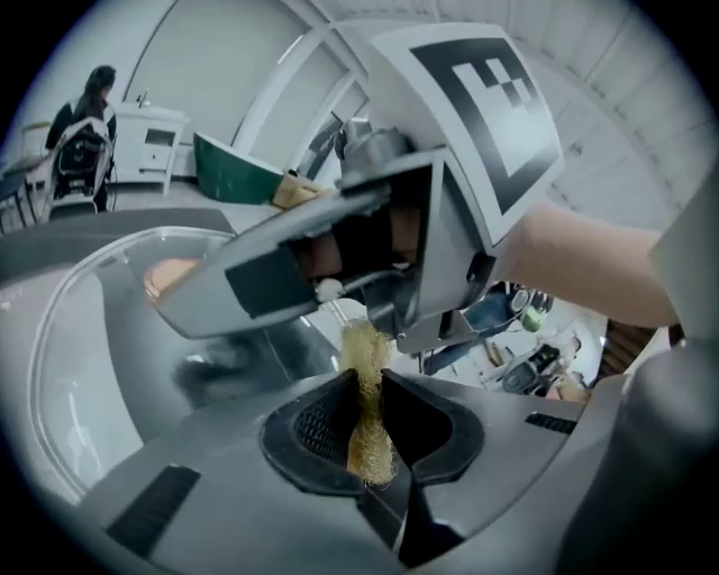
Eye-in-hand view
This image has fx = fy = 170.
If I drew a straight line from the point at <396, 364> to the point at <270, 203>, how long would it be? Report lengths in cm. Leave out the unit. 267.2
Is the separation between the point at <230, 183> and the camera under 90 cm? No
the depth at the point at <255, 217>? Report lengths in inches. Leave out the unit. 68.0
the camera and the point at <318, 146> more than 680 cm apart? No
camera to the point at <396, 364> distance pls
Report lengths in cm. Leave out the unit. 139.3
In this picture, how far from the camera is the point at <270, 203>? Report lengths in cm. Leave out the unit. 220.5
